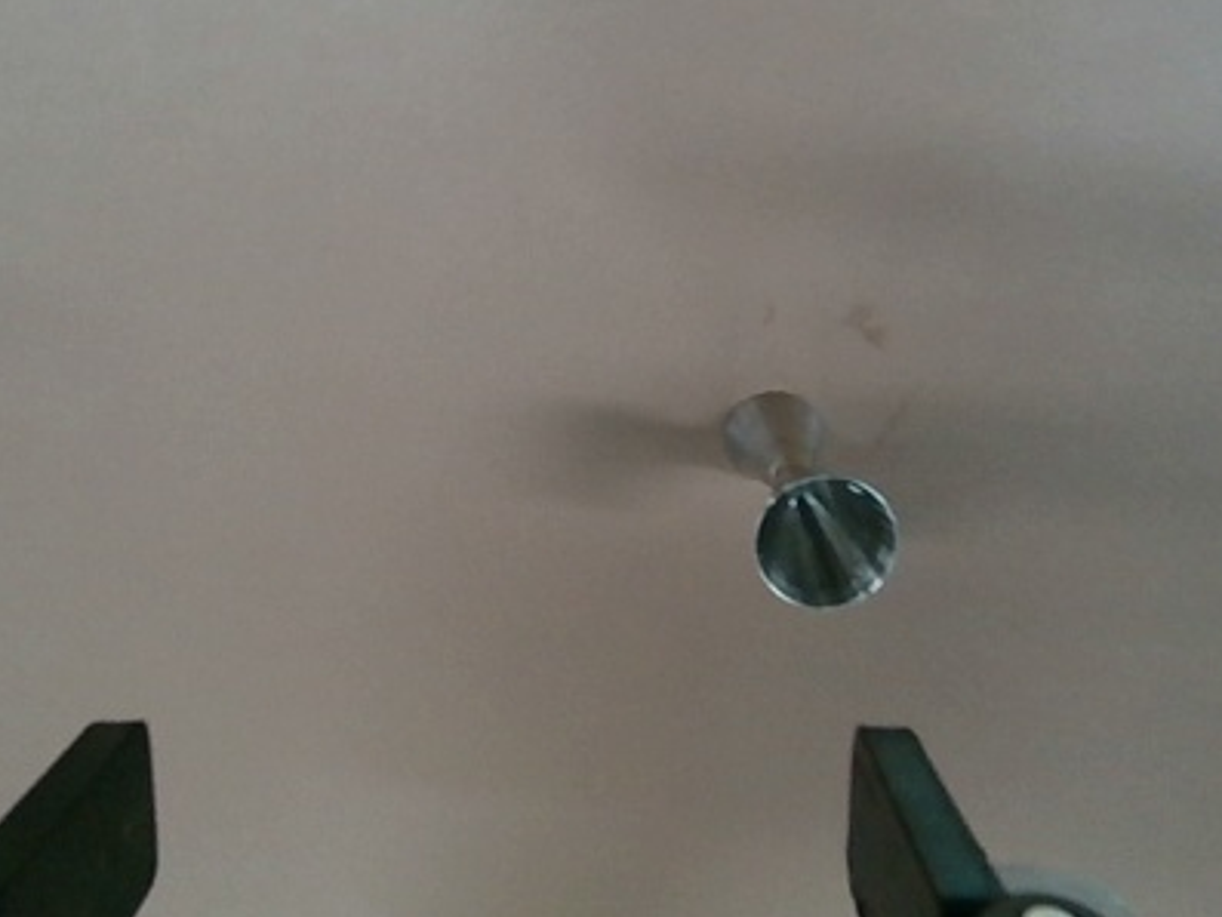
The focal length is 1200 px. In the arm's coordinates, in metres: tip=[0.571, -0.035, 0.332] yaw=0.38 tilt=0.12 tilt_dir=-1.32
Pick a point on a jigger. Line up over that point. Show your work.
Jigger: pixel (814, 512)
Where the gripper would land: (564, 325)
Error right in the picture ≈ 0.085 m
Error up in the picture ≈ -0.044 m
Picture right, in the arm's axes = (cos(yaw), sin(yaw)) = (cos(0.38), sin(0.38)) = (0.929, 0.371)
Picture up, in the arm's axes = (-sin(yaw), cos(yaw)) = (-0.371, 0.929)
Move = error right · picture right + error up · picture up = 0.085 · (0.929, 0.371) + (-0.044) · (-0.371, 0.929) = (0.095, -0.009) m
Goal = tip + move = (0.571, -0.035) + (0.095, -0.009) = (0.666, -0.044) m
Length of the move = √(0.095² + (-0.009)²) = 0.095 m
Lined up before moving (within 0.02 m)? 0.095 ≥ 0.02, so no
